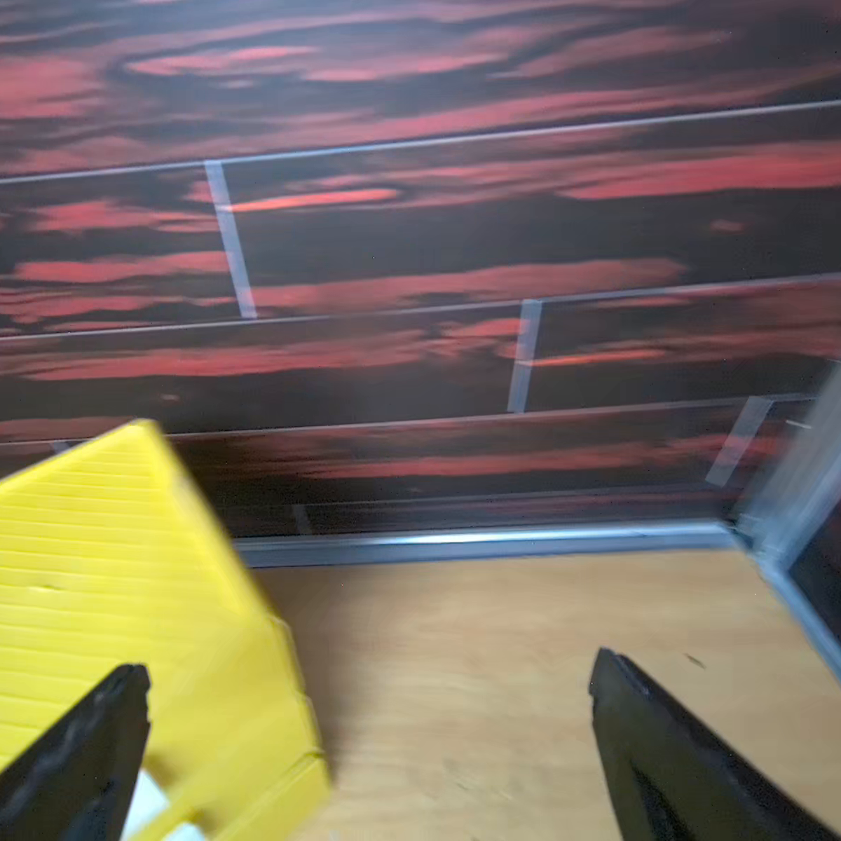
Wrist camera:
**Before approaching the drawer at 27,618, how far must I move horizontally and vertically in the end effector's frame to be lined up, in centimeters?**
The gripper should go 17.0 centimeters to the left and 10.4 centimeters down.

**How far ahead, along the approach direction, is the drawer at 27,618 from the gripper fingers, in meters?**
Something like 0.107 meters.

